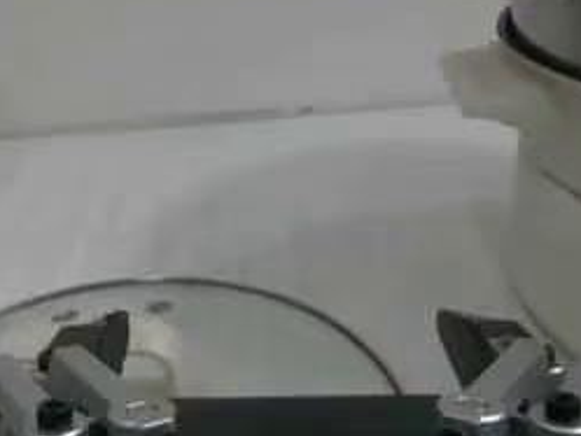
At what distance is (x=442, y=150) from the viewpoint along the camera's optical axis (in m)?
0.622

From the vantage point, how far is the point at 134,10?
66.8 centimetres

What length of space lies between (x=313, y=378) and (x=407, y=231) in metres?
0.162

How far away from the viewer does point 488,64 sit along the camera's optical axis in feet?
1.206

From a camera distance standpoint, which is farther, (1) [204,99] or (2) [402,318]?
(1) [204,99]

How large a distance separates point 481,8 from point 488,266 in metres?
0.307

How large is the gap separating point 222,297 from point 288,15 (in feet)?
1.079

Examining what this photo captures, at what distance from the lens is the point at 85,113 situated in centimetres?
71.1

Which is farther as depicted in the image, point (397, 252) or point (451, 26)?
point (451, 26)

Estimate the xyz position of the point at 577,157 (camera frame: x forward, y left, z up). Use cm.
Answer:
(32.8, -12.0, 2.6)

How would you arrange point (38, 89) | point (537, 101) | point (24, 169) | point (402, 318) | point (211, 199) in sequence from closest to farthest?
point (537, 101)
point (402, 318)
point (211, 199)
point (24, 169)
point (38, 89)

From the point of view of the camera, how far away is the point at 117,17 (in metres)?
0.671

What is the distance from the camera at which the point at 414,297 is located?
1.470ft

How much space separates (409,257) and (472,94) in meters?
0.157

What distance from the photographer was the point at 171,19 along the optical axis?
675mm

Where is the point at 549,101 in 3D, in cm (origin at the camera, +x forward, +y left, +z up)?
(32.9, -11.0, 5.0)

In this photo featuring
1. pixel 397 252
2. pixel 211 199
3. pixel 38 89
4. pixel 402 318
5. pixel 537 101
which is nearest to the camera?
pixel 537 101

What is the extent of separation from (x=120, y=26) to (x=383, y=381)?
437 mm

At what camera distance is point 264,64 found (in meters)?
0.698

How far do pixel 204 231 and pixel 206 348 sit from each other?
0.136 metres

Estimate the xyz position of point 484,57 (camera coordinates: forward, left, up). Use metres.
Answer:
(0.376, -0.095, 0.079)

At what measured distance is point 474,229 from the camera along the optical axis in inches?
20.12

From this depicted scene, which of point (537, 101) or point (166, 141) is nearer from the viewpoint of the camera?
point (537, 101)
